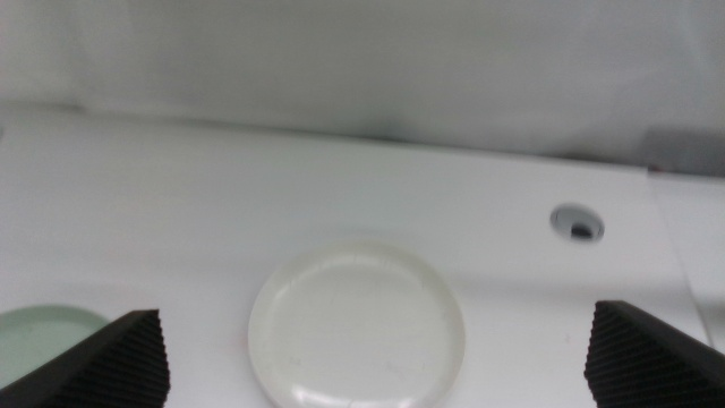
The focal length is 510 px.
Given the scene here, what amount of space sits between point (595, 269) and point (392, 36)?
0.317 meters

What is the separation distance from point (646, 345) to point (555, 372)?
0.378 m

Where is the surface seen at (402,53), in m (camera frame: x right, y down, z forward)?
(0.052, -0.167, 0.561)

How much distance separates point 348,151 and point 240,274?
0.693 ft

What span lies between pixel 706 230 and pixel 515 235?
0.222 meters

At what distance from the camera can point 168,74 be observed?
1.916 feet

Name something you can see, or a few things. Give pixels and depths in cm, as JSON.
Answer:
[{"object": "cream-white bowl", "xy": [357, 323], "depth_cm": 45.2}, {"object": "mint green bowl", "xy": [47, 329], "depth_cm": 43.5}]

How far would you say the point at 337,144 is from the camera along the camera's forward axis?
623 mm

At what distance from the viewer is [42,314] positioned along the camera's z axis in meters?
0.443

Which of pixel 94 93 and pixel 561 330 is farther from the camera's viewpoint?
pixel 94 93

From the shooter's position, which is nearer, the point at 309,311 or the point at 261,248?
the point at 309,311

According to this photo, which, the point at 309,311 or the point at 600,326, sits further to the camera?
the point at 309,311

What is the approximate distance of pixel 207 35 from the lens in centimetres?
54.7

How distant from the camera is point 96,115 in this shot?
63.4cm

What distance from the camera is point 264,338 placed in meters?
0.434

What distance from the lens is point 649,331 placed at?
97 mm

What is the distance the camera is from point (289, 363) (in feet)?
1.387

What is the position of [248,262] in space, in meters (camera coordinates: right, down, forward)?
(-0.103, 0.054, 0.494)
